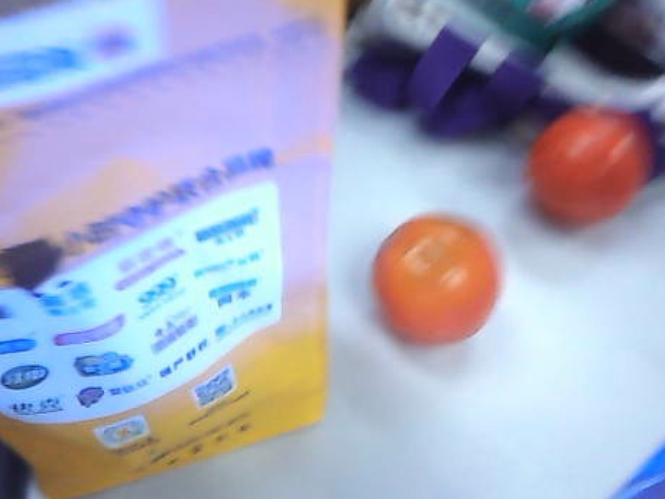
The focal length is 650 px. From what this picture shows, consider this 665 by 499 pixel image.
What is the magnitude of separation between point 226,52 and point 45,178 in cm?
5.4

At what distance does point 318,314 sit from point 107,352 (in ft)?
0.312

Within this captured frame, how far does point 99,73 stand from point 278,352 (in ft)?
0.545

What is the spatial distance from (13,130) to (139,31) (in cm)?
3.6

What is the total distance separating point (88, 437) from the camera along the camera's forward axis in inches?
10.23

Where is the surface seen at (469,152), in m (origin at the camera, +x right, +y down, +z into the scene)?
(0.108, -0.076, 0.529)

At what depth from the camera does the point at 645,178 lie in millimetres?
460

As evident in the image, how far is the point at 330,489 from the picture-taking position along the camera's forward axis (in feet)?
1.114

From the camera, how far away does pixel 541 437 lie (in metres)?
0.368

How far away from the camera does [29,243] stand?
17.2cm

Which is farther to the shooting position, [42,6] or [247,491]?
[247,491]

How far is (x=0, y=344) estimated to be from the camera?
0.661 feet

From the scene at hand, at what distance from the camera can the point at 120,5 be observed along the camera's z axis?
13.4 centimetres

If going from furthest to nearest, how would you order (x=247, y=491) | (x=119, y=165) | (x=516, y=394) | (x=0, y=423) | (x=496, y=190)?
(x=496, y=190) → (x=516, y=394) → (x=247, y=491) → (x=0, y=423) → (x=119, y=165)

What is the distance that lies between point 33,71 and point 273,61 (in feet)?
0.191

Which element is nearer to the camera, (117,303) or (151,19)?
(151,19)

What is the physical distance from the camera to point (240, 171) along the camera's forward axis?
194 mm

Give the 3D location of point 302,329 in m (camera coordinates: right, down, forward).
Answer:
(-0.013, 0.035, 0.283)

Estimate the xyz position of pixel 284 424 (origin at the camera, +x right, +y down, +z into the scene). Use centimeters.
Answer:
(-2.6, 9.4, 34.7)

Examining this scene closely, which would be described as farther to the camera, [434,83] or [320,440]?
[434,83]

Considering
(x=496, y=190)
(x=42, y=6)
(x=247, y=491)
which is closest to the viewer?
(x=42, y=6)

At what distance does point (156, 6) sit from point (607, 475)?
333mm

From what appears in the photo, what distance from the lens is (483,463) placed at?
1.164 ft
